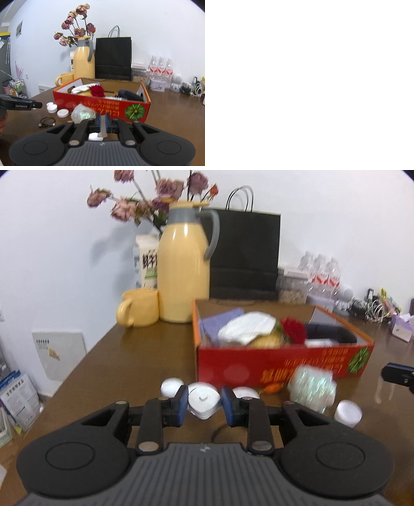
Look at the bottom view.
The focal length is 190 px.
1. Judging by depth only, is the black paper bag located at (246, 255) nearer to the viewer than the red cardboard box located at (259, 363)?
No
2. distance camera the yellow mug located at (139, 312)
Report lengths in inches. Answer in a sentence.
The range from the camera to the yellow mug located at (139, 312) is 17.6 inches.
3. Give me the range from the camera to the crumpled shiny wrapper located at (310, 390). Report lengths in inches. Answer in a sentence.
The depth of the crumpled shiny wrapper located at (310, 390) is 7.7 inches.
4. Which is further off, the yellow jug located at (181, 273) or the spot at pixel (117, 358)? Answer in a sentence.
Looking at the yellow jug located at (181, 273) and the spot at pixel (117, 358), the one further back is the yellow jug located at (181, 273).
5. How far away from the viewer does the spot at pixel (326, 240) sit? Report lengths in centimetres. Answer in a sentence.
The spot at pixel (326, 240) lies at roughly 59.3 centimetres from the camera.
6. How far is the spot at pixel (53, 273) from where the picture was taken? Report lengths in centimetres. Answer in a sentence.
The estimated depth of the spot at pixel (53, 273) from the camera is 65.4 centimetres.
